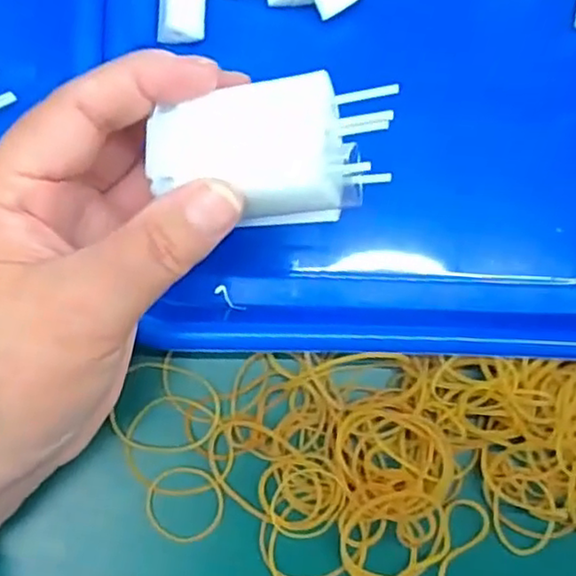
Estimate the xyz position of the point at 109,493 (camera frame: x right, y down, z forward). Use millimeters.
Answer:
(-84, 97, 305)

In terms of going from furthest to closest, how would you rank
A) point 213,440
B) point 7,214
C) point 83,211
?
point 213,440 → point 83,211 → point 7,214

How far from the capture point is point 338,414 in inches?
11.26

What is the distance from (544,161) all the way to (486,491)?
0.503 feet

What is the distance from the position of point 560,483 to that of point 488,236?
0.114 meters

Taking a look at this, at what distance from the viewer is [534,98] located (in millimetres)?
322

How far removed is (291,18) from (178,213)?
15.9cm

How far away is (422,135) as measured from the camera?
320 mm

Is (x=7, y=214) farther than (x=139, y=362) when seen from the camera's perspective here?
No

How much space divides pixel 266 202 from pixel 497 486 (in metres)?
0.175

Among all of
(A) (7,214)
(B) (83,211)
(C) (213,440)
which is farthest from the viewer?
(C) (213,440)

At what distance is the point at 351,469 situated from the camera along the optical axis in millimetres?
279

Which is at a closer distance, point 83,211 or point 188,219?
point 188,219

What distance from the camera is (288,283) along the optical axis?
0.298 meters

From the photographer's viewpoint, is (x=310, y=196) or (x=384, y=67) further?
(x=384, y=67)

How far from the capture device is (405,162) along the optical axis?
1.042 feet

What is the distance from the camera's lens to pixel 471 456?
0.968 feet

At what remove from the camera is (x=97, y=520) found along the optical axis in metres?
0.302

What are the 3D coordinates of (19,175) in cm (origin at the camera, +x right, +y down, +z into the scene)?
(-7.6, -3.1, 19.0)

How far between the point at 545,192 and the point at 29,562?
28.7cm

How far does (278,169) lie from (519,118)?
6.74 inches

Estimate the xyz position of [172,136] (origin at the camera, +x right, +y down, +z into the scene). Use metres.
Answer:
(-0.034, -0.044, 0.202)

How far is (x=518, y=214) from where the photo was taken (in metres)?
0.313
